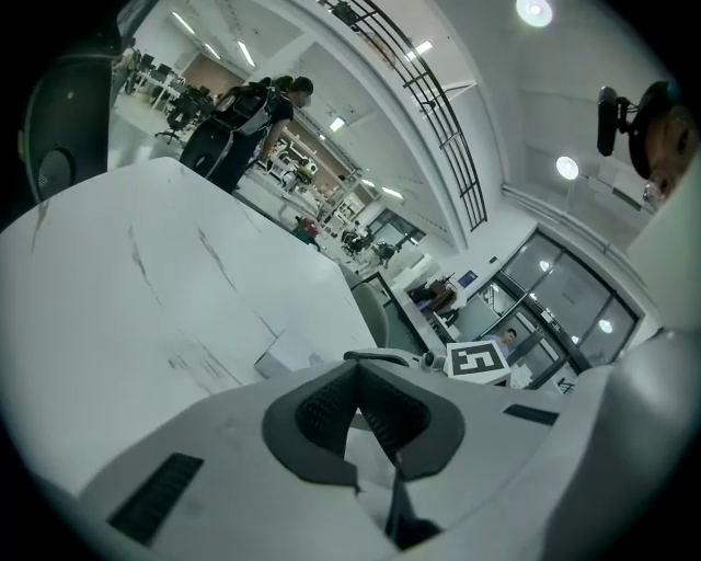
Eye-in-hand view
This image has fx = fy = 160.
### Which sits closer to the camera, point (460, 330) or the point near (287, 354), in this frame?
point near (287, 354)

### How far away does point (220, 294) sit from the point where this was shot, in m?
0.19

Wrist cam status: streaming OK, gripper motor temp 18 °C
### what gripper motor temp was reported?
The gripper motor temp was reported as 18 °C.

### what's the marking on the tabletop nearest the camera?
thin brownish-grey marble-like veins

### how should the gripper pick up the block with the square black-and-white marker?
Grip it gently by its plain sides and keep the fingers off the printed marker so it stays readable.

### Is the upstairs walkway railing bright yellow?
No, the railing is dark, close to black.

